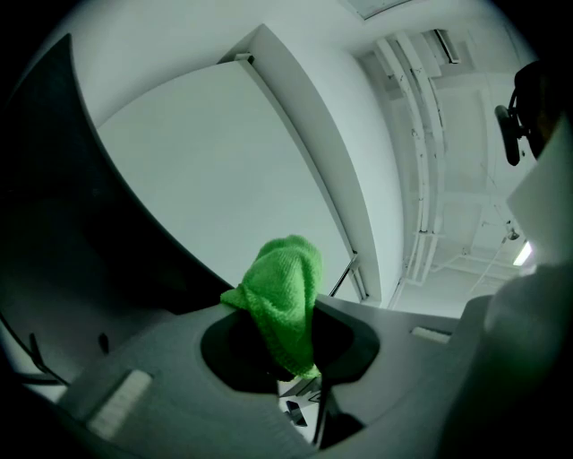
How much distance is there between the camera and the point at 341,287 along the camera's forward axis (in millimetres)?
976

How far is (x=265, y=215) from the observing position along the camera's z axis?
1.555ft

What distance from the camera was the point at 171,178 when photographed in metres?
0.29

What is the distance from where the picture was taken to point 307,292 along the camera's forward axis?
0.09 m

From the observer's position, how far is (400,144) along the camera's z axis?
1.02m

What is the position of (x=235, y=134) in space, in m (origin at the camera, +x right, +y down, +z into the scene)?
(-0.160, -0.305, 0.376)

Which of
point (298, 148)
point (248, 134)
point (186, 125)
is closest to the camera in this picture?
point (186, 125)

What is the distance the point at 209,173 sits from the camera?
1.159ft

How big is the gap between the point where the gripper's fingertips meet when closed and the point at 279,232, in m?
0.41

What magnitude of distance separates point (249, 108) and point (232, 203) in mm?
357

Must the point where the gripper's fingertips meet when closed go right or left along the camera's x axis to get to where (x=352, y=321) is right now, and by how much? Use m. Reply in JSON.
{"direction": "right", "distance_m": 0.027}

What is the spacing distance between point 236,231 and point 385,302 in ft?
6.62

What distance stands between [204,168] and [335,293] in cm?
107.9

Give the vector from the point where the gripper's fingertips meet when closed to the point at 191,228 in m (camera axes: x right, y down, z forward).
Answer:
(-0.274, -0.052, 0.229)

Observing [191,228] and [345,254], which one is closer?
[191,228]

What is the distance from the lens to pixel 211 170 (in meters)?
0.35

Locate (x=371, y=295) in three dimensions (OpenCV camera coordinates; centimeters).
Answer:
(96.1, 76.0, 127.6)

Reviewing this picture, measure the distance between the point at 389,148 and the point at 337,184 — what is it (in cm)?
83.4

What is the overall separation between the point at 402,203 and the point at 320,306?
197.6cm

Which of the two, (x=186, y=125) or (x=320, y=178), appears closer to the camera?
(x=186, y=125)

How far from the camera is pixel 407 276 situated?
198.5 cm

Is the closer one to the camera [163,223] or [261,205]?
[163,223]

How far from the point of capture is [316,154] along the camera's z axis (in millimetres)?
572

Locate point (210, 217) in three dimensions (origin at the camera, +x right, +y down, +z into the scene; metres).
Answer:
(-0.219, -0.030, 0.369)

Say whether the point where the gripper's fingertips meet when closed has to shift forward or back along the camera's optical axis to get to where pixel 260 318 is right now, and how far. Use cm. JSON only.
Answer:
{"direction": "back", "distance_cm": 3.7}

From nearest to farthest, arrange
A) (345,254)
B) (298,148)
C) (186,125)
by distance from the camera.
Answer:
(186,125) < (298,148) < (345,254)

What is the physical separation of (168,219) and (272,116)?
19.86 inches
